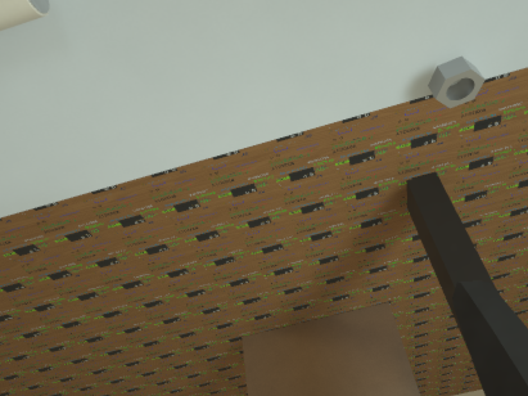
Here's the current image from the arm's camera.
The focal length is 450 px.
How far must you still advance to be level with the nut, in m? Answer: 0.058 m
Do you know how far the fingertips are from the surface at [63, 12], in m? Answer: 0.078 m
how far sideways is the nut from the tool tip
Answer in m. Answer: 0.071 m to the right
